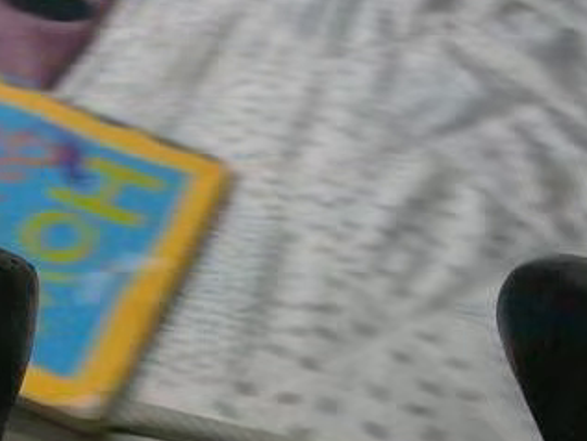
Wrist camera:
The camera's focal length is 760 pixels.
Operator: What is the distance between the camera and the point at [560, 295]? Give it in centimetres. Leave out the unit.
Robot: 8.9
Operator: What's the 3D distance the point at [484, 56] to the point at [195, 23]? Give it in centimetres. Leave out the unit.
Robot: 18.8
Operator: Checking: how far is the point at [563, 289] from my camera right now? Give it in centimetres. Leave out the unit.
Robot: 8.9
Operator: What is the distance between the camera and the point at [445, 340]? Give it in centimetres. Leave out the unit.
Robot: 31.8
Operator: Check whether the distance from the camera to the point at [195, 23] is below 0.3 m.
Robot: no
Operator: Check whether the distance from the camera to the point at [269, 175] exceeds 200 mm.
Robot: yes
